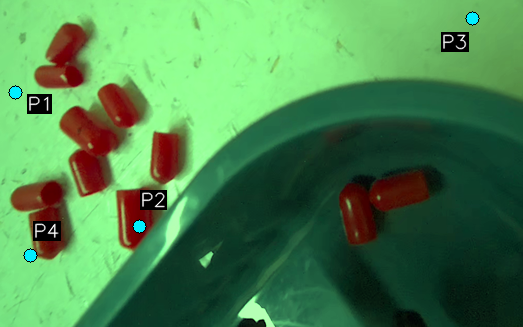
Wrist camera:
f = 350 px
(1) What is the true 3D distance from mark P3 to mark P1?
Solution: 0.192 m
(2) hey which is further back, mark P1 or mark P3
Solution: Mark P1
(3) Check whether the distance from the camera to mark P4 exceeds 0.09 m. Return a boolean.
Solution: True
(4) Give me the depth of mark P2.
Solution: 0.147 m
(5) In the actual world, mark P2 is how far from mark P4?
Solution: 0.063 m
